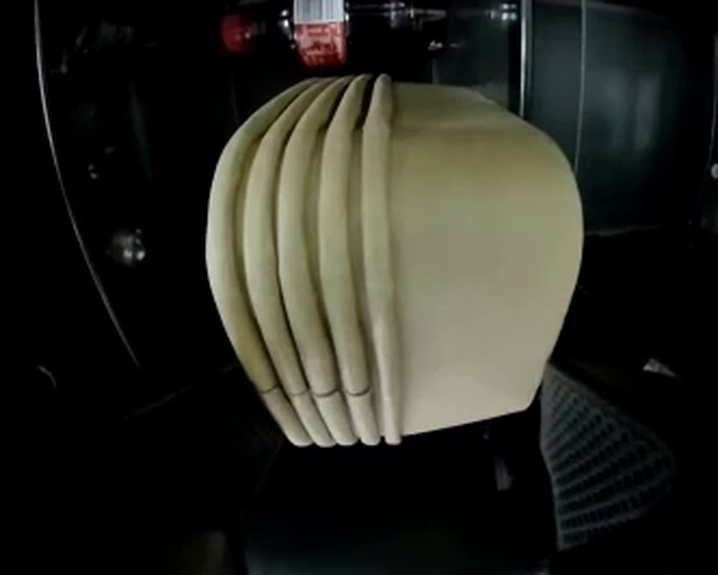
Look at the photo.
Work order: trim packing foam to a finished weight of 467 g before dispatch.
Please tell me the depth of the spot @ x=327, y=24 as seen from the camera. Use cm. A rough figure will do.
17 cm.
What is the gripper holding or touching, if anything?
Can't tell from this view
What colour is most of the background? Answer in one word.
Black
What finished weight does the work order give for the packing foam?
The finished weight given is 467 g.
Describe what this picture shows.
A large, smooth beige object with a row of long rounded ridges down one side stands out against a dark, shiny setting, with a small red and white item behind it.
